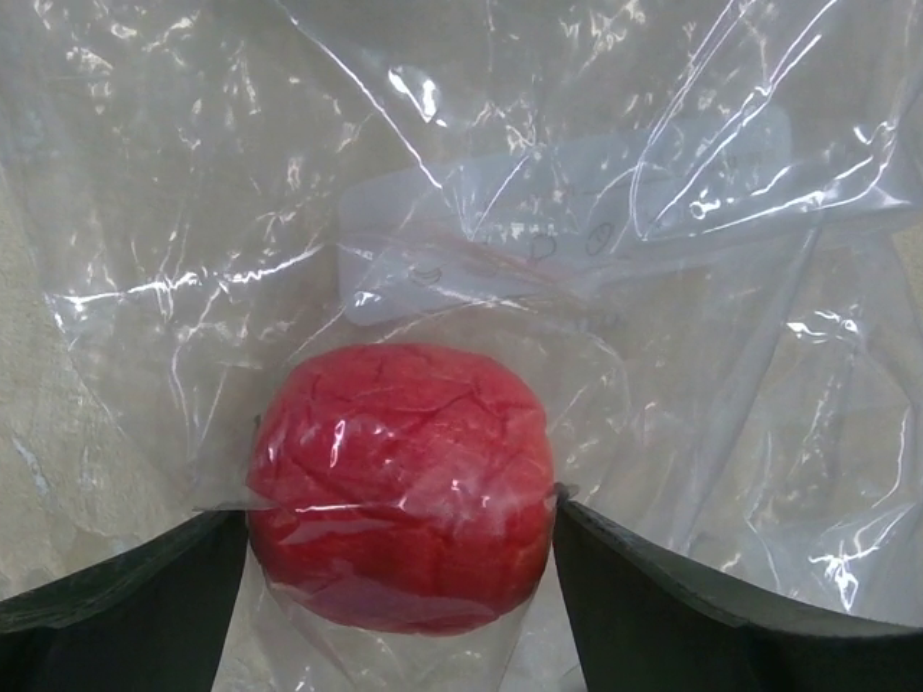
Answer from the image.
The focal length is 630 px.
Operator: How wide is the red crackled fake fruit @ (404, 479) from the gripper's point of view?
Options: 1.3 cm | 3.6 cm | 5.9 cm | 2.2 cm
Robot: 5.9 cm
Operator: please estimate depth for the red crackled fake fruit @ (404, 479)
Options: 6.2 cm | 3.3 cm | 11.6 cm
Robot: 11.6 cm
